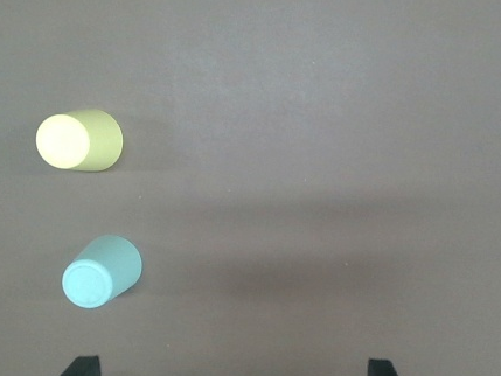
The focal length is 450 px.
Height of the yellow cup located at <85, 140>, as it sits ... 8.4 cm
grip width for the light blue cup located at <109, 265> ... 6.4 cm
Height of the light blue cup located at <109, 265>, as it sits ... 8.1 cm
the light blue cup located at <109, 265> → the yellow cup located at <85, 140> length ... 13.9 cm
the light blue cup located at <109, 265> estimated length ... 9.6 cm
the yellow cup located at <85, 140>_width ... 6.3 cm
